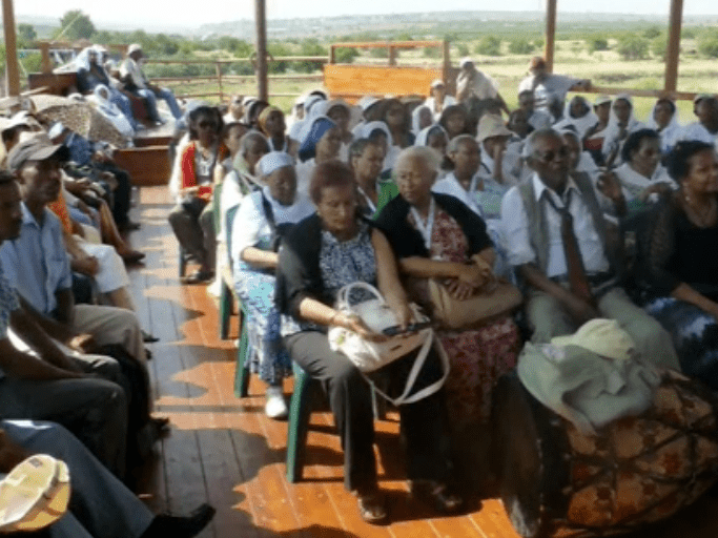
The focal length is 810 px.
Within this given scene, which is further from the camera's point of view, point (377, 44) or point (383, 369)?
point (377, 44)

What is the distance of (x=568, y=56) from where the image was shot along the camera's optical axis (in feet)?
153

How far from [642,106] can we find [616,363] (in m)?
10.4

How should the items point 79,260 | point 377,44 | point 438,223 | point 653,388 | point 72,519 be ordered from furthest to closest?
point 377,44 > point 79,260 > point 438,223 > point 653,388 > point 72,519

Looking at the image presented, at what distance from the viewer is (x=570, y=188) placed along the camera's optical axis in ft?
10.8

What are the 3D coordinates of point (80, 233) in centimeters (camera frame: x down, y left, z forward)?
(-19, 145, 428)

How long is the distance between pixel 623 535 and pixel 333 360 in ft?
3.37

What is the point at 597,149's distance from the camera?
6.57 metres

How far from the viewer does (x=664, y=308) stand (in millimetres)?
3112

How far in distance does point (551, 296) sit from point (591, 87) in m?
5.69

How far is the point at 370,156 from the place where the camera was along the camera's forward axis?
3762mm

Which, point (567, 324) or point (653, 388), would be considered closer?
point (653, 388)

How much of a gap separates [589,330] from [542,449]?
38 cm

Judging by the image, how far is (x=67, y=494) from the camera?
1738mm

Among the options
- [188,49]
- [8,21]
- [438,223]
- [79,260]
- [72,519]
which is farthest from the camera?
[188,49]

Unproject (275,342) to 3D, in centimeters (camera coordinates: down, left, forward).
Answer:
(29, 33, 327)

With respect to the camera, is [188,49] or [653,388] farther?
[188,49]

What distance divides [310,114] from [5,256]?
330 cm

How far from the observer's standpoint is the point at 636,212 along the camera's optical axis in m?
3.43

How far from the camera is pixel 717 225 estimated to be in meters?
3.04

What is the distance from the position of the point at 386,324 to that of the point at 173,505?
0.91 meters

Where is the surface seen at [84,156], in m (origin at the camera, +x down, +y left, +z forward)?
(-0.92, 2.22, 6.60)

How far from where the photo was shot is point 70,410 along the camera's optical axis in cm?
241
